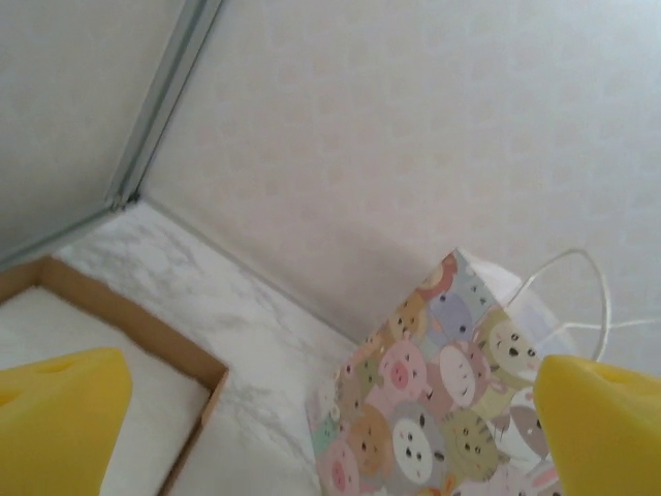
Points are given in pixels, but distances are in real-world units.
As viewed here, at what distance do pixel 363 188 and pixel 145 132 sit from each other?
31.6 centimetres

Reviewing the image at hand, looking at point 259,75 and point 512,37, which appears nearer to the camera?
point 512,37

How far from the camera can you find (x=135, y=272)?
49.3cm

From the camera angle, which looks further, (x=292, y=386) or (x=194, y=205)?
(x=194, y=205)

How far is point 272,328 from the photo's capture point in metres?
0.557

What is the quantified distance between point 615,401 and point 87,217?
1.940 feet

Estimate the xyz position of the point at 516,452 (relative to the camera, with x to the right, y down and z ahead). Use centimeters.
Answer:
(13.0, 14.2, 27.7)

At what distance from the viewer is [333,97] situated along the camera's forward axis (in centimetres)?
51.4

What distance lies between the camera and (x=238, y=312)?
0.542m

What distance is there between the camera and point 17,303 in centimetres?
36.1

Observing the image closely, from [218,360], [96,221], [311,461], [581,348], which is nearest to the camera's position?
[218,360]

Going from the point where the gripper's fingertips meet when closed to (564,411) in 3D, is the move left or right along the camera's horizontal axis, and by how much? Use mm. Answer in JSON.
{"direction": "right", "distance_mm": 48}

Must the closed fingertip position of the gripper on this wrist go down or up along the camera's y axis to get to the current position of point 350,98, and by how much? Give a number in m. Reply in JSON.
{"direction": "up", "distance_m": 0.216}

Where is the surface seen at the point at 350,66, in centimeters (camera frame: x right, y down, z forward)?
(2.6, -22.0, 49.4)

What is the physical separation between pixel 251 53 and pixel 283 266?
0.306 metres

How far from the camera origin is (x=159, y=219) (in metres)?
0.590

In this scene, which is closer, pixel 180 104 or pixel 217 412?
pixel 217 412

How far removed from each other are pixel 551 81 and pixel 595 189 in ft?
0.476

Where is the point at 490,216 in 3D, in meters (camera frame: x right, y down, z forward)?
(0.214, -0.040, 0.535)

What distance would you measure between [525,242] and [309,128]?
12.84 inches

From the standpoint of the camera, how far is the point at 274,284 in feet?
2.081

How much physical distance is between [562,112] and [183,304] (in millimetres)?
505

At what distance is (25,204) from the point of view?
437mm

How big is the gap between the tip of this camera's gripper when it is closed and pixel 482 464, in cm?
26.2

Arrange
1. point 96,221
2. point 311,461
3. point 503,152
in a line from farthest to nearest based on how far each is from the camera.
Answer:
point 96,221 → point 503,152 → point 311,461

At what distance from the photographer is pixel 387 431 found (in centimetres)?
36.8

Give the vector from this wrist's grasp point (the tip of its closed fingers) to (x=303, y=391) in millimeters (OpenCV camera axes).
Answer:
(-34, 151, 410)
